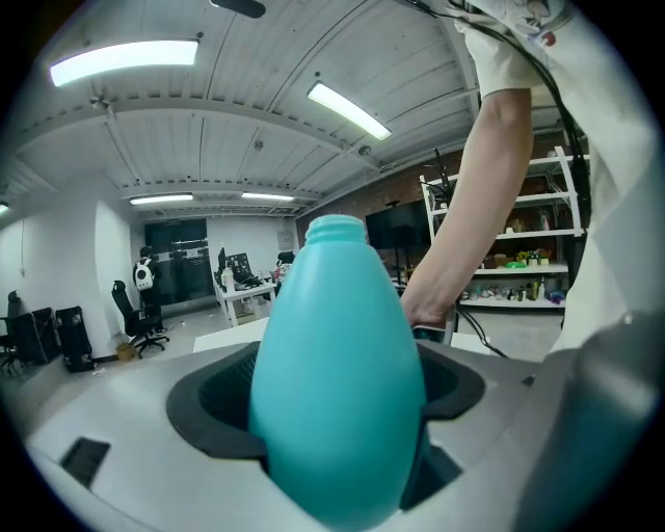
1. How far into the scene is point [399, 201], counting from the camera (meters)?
2.79 m
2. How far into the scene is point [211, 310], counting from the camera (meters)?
3.80 m
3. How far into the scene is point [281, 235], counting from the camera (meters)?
5.67 m
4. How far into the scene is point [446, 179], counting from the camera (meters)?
1.06 m
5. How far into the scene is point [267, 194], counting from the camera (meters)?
3.38 m
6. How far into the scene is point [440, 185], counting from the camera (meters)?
2.07 m
